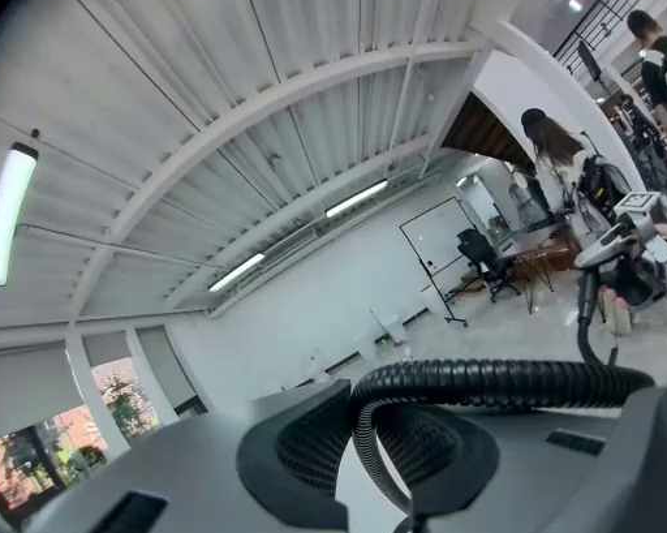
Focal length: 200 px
Say the depth of pixel (x=511, y=218). Give it in meters.
=> 4.01m
From the camera's point of view, which is nearer: pixel (x=493, y=150) or pixel (x=482, y=353)?
=> pixel (x=482, y=353)
Give me the depth of pixel (x=465, y=314). Give it in meters.
=> 2.57m
